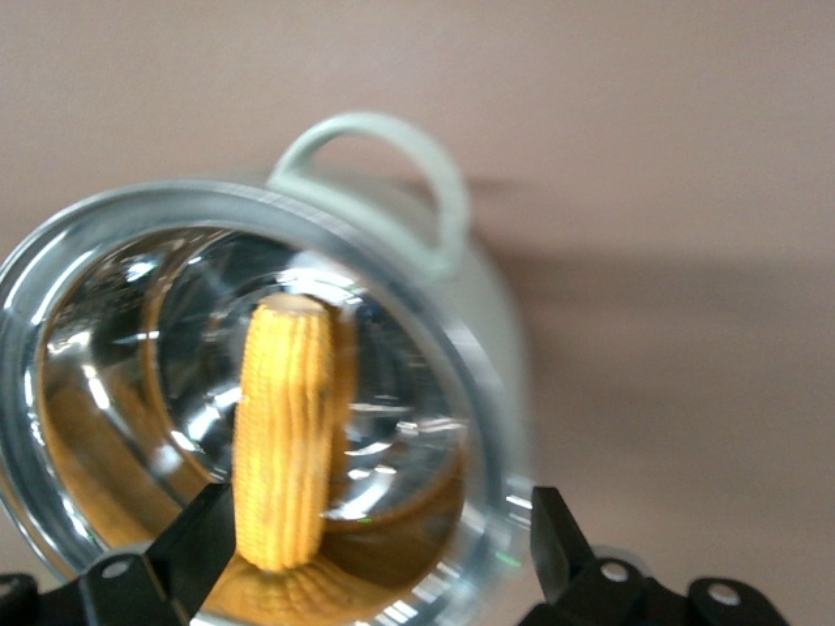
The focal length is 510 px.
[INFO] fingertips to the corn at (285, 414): 8.8 centimetres
